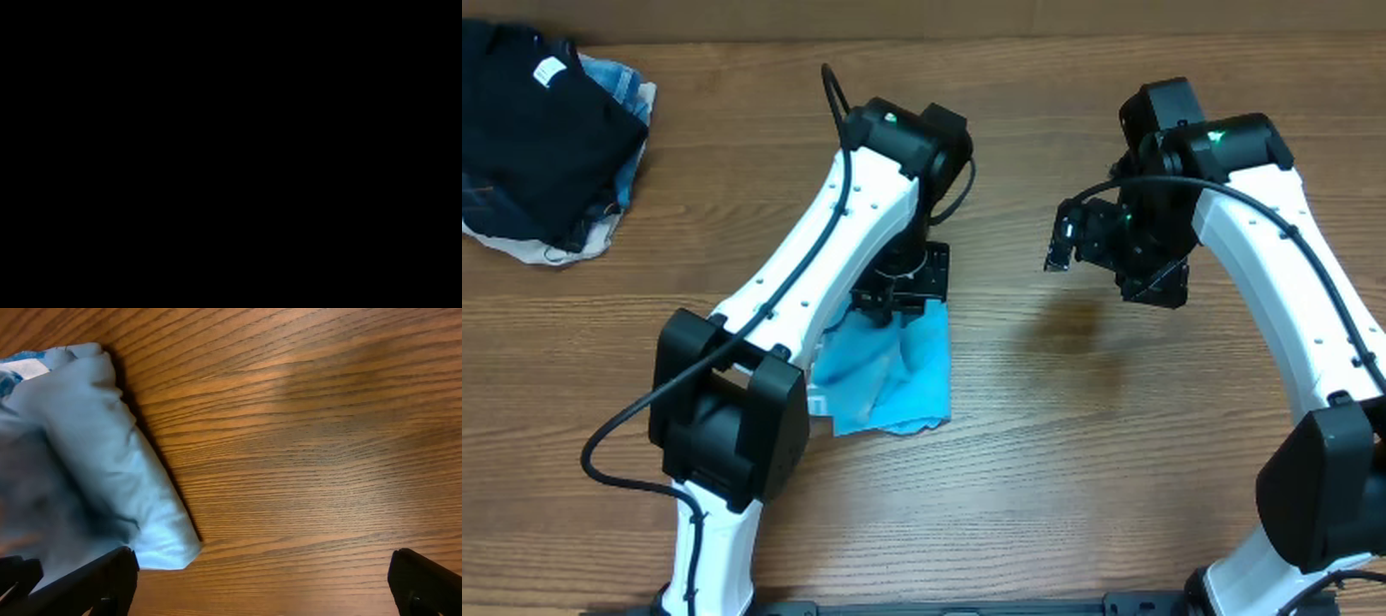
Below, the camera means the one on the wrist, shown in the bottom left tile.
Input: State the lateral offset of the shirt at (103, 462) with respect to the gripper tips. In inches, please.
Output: Left 5.6 in.
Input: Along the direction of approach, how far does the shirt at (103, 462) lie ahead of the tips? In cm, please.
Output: 14.9 cm.
